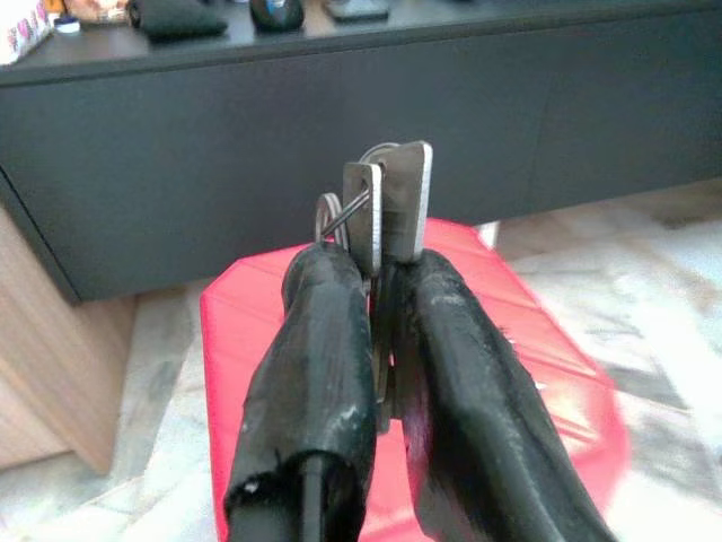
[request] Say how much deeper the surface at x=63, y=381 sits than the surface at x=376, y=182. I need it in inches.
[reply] 22.4 inches
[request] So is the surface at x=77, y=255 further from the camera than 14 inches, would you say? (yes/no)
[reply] yes
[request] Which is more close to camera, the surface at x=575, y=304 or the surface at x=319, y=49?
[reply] the surface at x=319, y=49
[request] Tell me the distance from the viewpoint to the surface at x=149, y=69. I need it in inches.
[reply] 20.9 inches
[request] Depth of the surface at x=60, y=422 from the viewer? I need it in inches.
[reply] 24.6 inches
